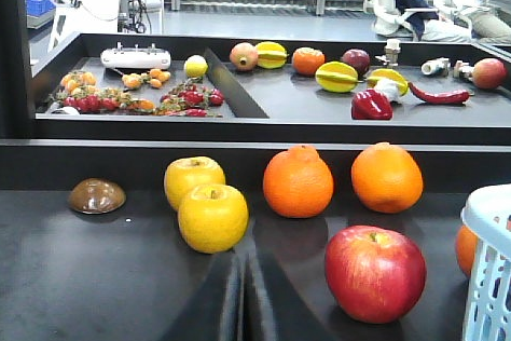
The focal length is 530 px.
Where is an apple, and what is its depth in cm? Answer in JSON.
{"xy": [374, 264], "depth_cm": 49.9}
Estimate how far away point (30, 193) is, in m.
0.744
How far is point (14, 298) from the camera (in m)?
0.528
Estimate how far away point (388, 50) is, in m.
1.458
